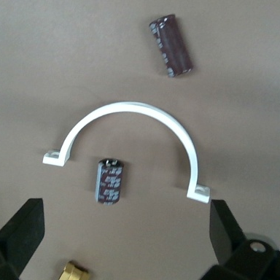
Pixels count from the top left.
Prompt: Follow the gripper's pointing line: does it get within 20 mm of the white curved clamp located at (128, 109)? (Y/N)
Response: N

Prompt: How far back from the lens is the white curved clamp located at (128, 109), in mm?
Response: 310 mm

